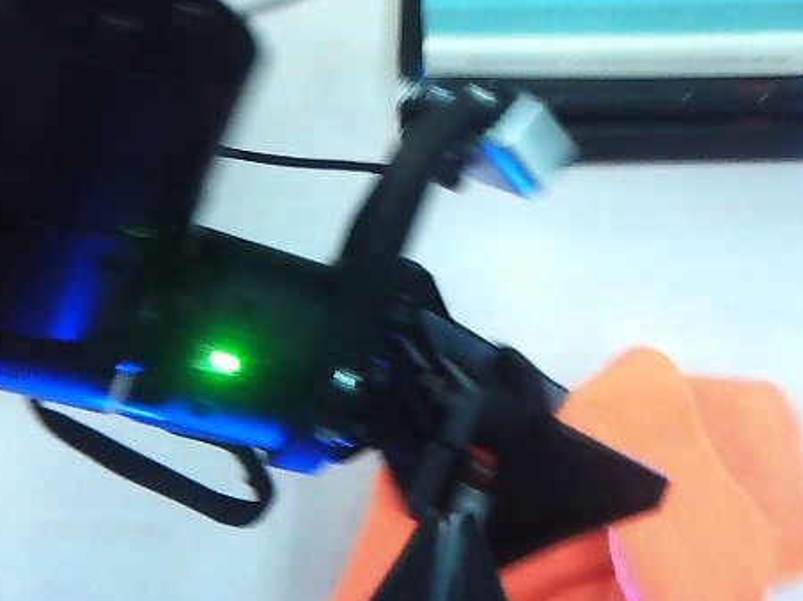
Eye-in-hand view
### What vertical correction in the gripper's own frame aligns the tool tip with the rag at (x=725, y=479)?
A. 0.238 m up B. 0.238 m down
B.

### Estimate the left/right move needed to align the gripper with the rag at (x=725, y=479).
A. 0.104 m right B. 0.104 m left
A.

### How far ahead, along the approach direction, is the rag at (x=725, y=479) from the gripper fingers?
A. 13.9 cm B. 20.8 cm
B.

